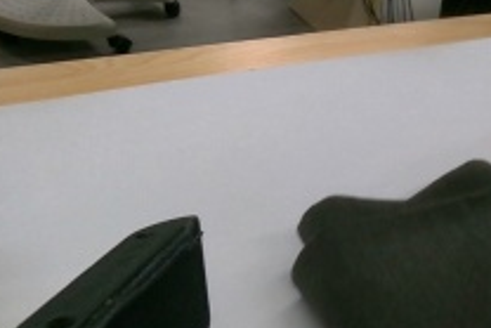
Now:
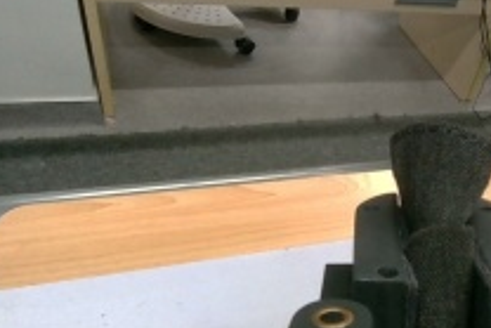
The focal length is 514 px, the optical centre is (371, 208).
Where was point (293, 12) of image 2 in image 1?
[174, 7]
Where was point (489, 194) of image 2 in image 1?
[267, 63]
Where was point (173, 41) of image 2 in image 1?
[40, 50]
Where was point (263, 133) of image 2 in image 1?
hidden
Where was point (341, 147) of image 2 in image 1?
hidden
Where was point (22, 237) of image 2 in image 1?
out of view
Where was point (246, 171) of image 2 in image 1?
hidden
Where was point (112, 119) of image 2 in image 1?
out of view
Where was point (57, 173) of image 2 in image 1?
out of view
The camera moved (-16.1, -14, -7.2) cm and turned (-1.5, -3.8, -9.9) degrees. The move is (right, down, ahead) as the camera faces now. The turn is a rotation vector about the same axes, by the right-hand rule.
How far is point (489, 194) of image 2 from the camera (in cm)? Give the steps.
Match in image 1: (267, 63)
Lens distortion: small
Corrected for the turn = (267, 63) rotated by (1.5, 3.8, 9.9) degrees = (329, 37)
Shift in x = 329 - 489 = -160 px
Pixels from centre = 329 - 371 = -42 px
Depth = (focal length · move right - pixels from centre · move ahead) / shift = (514 · (-16.1) - (-42) · (-7.2)) / (-160) = (-8275.4 - 302.4) / (-160) = -8577.8 / (-160) = 53.6 cm
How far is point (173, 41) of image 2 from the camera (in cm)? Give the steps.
Match in image 1: (40, 50)
Lens distortion: small
Corrected for the turn = (40, 50) rotated by (1.5, 3.8, 9.9) degrees = (115, -9)
Shift in x = 115 - 173 = -58 px
Pixels from centre = 115 - 371 = -256 px
Depth = (focal length · move right - pixels from centre · move ahead) / shift = (514 · (-16.1) - (-256) · (-7.2)) / (-58) = (-8275.4 - 1843.2) / (-58) = -10118.6 / (-58) = 174.5 cm
